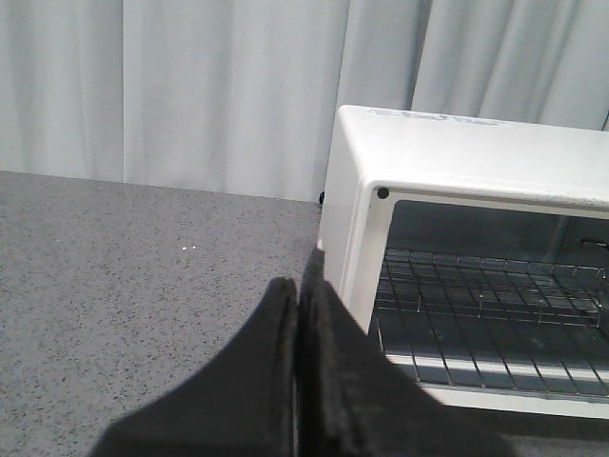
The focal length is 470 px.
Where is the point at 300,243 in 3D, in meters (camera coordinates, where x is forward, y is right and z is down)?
(0.627, -0.007, 0.048)

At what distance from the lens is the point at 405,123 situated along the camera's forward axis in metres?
0.445

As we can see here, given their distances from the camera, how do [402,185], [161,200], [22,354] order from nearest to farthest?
[402,185]
[22,354]
[161,200]

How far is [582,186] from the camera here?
1.063ft

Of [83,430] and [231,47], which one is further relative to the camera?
[231,47]

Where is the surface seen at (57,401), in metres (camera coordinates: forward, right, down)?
(0.361, -0.190, 0.149)

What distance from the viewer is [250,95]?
0.681 metres

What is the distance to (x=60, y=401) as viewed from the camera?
0.361 m

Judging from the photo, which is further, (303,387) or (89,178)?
(89,178)

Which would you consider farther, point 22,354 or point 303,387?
point 22,354

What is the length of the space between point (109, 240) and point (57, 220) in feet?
0.293

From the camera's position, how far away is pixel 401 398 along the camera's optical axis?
68 mm

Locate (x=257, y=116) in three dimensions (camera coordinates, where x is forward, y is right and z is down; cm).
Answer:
(69.5, -7.1, -13.5)

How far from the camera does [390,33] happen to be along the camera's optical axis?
0.644 m

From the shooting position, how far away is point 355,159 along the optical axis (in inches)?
13.59

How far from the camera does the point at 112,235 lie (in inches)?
23.18

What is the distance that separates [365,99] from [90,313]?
17.94 inches

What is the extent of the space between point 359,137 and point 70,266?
14.07 inches

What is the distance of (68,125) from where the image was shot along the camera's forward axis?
2.274ft

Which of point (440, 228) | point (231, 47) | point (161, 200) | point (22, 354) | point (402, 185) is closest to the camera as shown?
point (402, 185)

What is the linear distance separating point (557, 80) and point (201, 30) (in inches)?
20.07

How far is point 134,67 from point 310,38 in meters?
0.249

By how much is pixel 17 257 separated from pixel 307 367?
53.6cm
